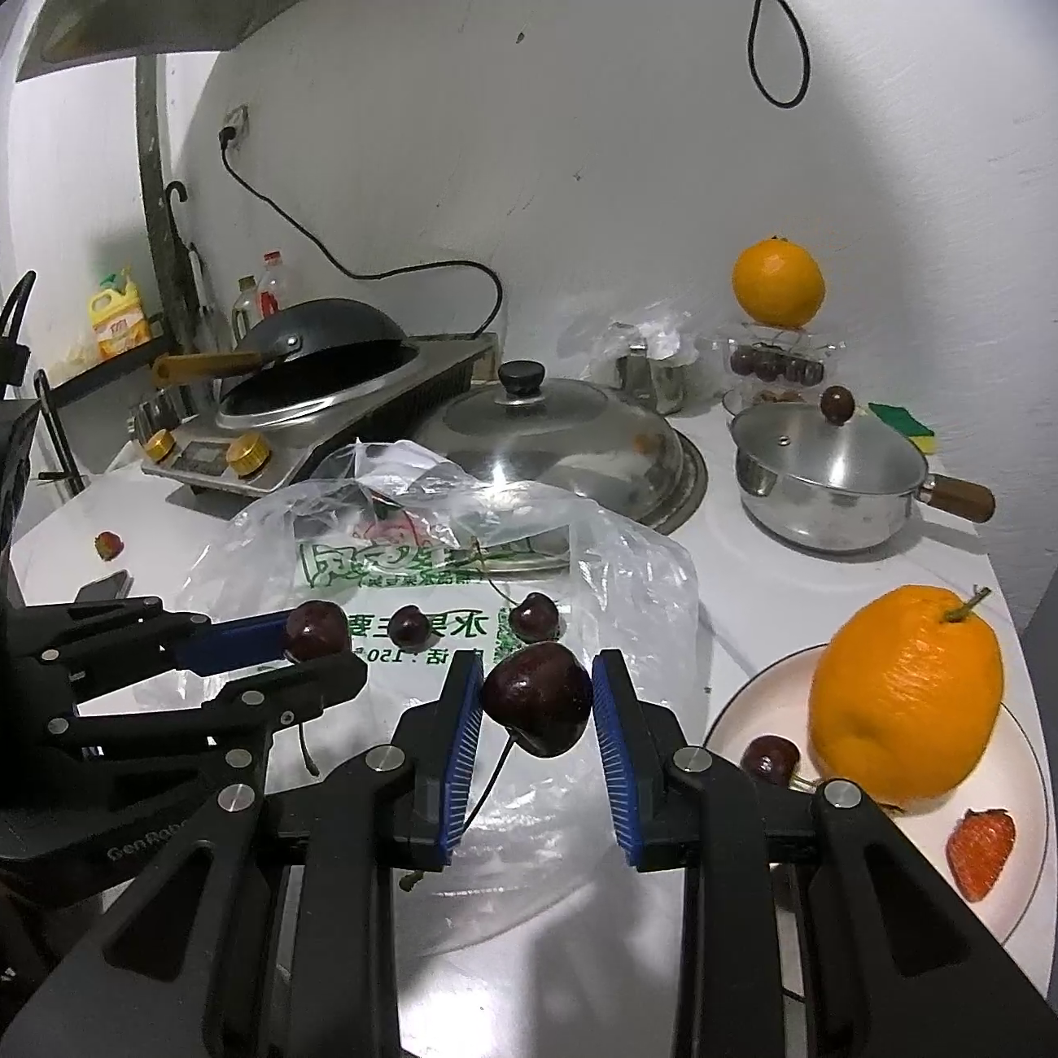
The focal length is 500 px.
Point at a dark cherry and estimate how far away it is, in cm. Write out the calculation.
Position in the image: (535, 692)
Edges: (510, 731), (577, 660)
Size in pixels = √((577 − 510)² + (731 − 660)²) = 98 px
Real size ≈ 2.3 cm
Distance = focal length × real size ÷ size in pixels = 500 × 2.3 ÷ 98 = 11.7 cm
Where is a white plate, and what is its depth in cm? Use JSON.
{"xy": [771, 703], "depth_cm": 21.4}
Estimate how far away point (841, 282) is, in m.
0.469
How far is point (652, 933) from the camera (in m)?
0.150
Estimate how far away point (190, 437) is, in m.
0.489
